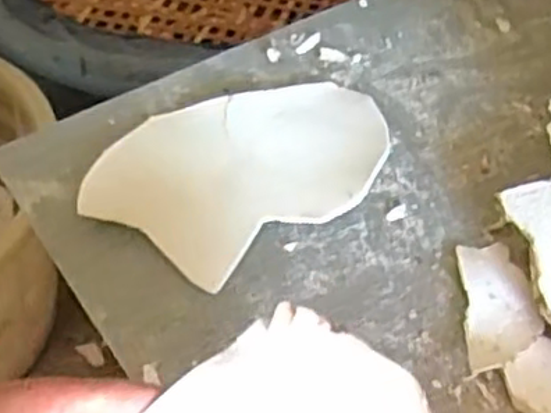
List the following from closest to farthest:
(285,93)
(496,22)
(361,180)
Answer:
(361,180) → (285,93) → (496,22)

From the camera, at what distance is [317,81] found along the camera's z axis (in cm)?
55.6

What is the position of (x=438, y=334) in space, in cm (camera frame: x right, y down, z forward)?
(8.4, 6.6, 43.0)

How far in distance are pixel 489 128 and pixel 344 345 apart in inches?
9.55

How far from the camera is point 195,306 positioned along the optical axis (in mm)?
451

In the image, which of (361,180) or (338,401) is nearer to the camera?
(338,401)

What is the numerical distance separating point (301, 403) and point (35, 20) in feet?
2.853

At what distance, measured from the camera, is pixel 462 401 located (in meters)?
0.406

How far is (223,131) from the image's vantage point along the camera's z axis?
0.521 m

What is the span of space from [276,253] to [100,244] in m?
0.100

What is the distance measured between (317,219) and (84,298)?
13.4 cm

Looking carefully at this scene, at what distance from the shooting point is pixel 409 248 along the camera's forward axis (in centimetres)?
46.9

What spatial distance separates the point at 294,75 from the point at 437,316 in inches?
8.11

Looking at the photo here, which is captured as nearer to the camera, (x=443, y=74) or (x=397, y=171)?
(x=397, y=171)

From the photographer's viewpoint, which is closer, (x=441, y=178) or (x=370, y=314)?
(x=370, y=314)

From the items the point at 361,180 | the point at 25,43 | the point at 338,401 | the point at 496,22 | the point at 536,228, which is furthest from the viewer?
the point at 25,43

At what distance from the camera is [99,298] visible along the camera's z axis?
462mm

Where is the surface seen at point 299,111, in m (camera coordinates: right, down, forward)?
(0.015, -0.059, 0.530)

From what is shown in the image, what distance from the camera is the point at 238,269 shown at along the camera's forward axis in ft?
1.525

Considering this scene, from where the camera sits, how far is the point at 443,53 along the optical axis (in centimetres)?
57.7

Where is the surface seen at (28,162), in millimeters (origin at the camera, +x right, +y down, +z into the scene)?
(-149, -27, 527)

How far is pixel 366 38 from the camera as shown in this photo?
1.932ft
